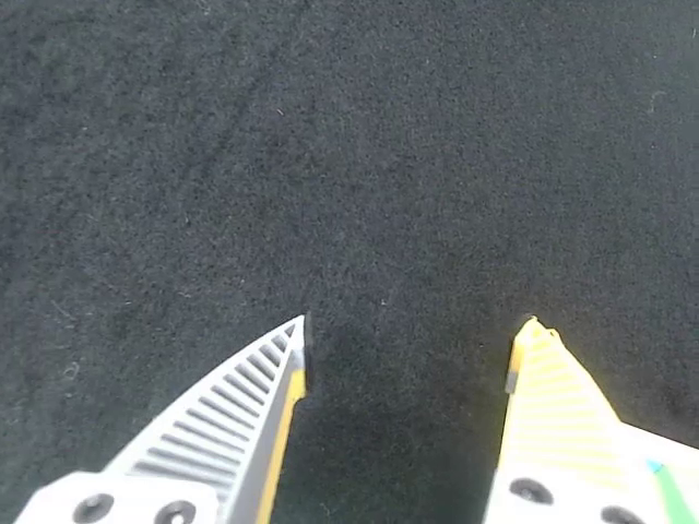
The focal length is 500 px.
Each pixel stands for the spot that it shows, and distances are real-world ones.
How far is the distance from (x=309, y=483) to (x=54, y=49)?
174 mm

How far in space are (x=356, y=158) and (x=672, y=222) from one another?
0.506 ft

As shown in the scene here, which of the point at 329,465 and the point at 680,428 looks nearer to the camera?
the point at 329,465

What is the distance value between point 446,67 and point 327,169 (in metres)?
0.081

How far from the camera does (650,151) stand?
243 mm

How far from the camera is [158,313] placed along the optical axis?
6.31 inches

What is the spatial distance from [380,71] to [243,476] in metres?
0.178

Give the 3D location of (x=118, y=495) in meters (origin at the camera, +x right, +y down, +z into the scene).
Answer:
(-0.032, 0.035, 0.074)

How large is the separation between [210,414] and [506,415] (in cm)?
12.2

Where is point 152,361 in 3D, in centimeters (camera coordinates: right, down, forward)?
(-5.8, 3.3, 15.5)

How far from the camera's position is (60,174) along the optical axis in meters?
0.166

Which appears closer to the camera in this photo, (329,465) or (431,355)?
(329,465)

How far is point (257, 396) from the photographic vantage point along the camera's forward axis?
104 mm

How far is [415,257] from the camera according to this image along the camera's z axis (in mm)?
191

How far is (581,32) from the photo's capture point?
0.257m

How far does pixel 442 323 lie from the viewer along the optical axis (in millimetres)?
186

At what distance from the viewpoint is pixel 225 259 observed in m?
0.172

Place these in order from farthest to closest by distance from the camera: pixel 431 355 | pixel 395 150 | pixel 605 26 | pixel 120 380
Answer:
pixel 605 26 → pixel 395 150 → pixel 431 355 → pixel 120 380

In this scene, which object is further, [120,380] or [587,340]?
[587,340]

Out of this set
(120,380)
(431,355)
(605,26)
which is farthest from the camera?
(605,26)

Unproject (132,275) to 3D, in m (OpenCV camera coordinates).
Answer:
(-0.067, 0.007, 0.162)

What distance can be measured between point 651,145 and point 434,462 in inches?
7.44

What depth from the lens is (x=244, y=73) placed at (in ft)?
0.644
